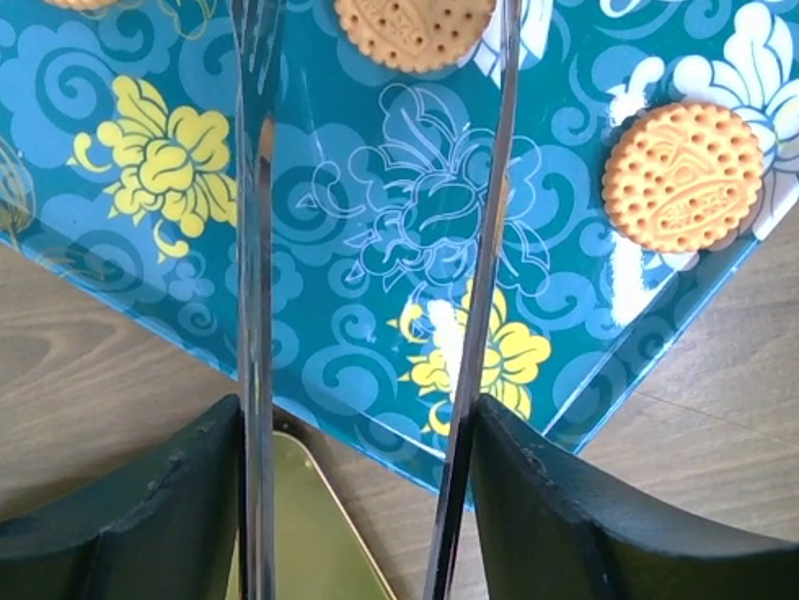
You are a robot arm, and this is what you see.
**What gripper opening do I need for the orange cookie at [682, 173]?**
About 4.8 centimetres across.

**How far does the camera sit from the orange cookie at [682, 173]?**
Approximately 19.7 centimetres.

